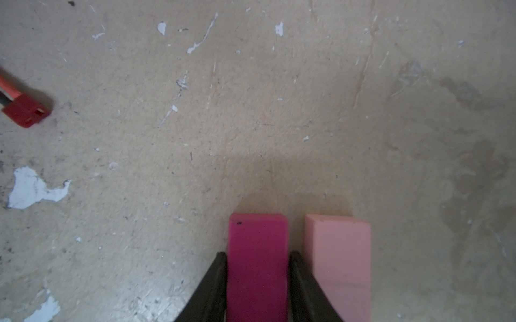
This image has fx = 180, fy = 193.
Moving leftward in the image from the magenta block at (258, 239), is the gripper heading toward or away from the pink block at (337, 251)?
away from
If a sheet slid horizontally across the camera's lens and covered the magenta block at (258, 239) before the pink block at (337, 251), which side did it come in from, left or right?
left
